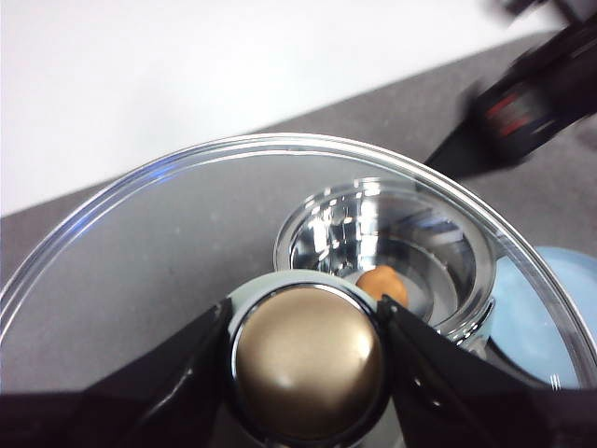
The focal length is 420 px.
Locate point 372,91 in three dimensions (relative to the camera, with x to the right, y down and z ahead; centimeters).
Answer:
(15.2, -30.3, 96.3)

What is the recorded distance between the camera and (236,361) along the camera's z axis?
0.105 meters

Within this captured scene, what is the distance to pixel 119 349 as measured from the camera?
1.865 feet

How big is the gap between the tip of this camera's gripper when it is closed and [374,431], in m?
0.052

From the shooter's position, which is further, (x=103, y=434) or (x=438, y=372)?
(x=438, y=372)

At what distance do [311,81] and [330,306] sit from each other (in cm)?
84.8

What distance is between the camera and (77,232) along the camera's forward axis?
0.593 feet

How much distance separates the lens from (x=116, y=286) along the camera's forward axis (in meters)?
0.642

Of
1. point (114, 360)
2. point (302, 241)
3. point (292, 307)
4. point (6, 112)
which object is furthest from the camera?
point (6, 112)

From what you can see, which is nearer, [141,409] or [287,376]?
[141,409]

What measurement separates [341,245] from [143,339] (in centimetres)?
30.0

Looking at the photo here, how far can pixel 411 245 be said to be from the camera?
52.9 centimetres

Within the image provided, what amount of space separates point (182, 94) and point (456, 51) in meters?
0.660

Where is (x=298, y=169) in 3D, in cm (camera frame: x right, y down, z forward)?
(-1.4, -10.3, 79.1)

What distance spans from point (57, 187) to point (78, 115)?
15.1 cm

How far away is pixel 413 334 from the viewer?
0.101 meters

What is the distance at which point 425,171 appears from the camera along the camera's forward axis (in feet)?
0.695

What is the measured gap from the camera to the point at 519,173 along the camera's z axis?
727mm

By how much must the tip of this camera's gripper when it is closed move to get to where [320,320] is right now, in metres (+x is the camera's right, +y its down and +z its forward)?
(0.004, -0.003, -0.028)

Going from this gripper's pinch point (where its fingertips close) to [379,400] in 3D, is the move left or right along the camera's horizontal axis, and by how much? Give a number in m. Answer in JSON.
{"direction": "right", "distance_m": 0.018}

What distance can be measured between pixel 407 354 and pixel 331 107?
88.3cm

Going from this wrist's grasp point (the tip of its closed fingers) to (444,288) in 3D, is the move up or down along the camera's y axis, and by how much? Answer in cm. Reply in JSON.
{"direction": "down", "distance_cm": 5.0}

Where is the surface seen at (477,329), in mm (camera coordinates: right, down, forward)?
(168, 103, 416)

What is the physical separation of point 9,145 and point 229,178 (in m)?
0.365

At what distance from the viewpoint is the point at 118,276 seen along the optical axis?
653 mm

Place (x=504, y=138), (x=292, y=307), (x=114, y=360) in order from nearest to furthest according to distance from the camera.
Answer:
(x=292, y=307) → (x=504, y=138) → (x=114, y=360)

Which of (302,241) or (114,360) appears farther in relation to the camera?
(114,360)
